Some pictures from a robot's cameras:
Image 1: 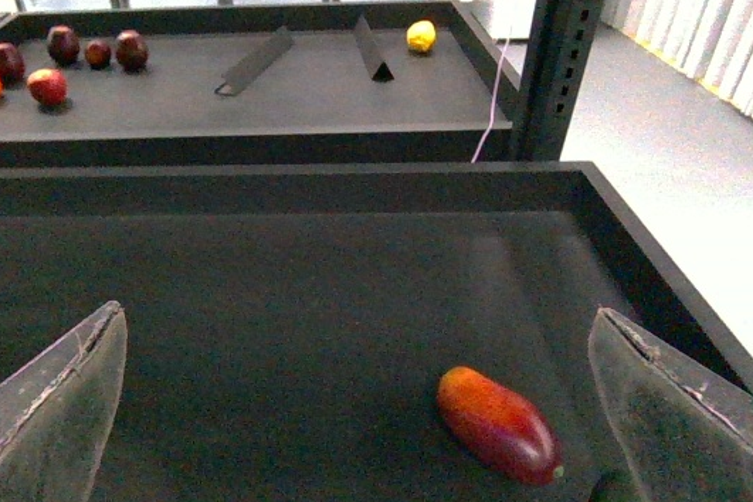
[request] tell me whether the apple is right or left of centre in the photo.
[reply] left
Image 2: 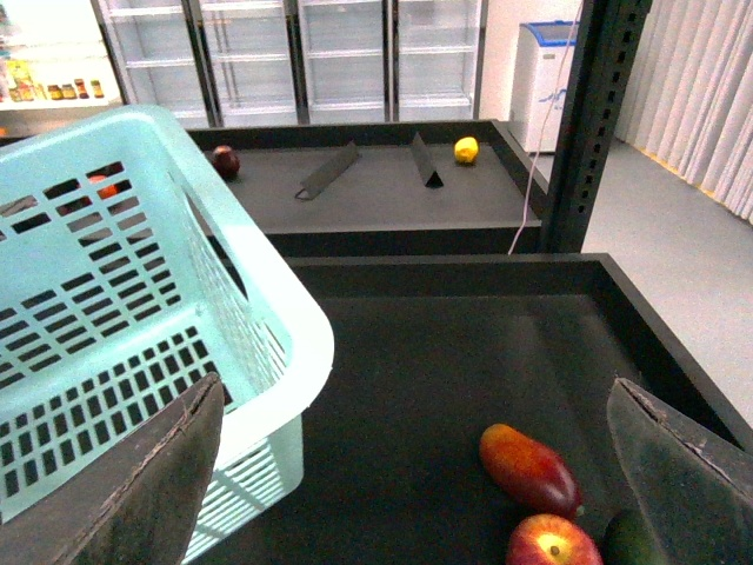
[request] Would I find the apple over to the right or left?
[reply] right
